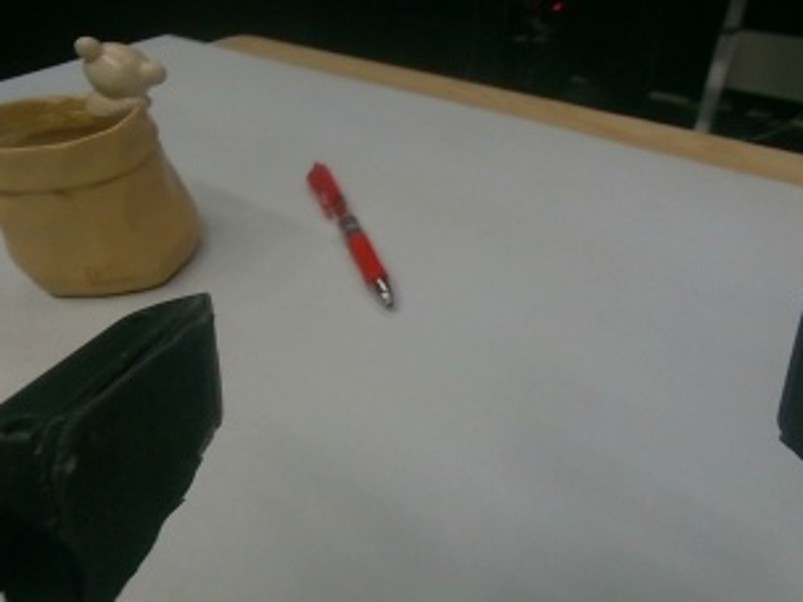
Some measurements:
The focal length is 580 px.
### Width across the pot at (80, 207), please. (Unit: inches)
2.9 inches

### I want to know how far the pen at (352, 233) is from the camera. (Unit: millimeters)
299 millimeters

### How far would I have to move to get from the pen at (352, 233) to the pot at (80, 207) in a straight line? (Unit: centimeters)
12.1 centimeters

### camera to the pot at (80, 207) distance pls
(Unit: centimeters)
24.1 centimeters

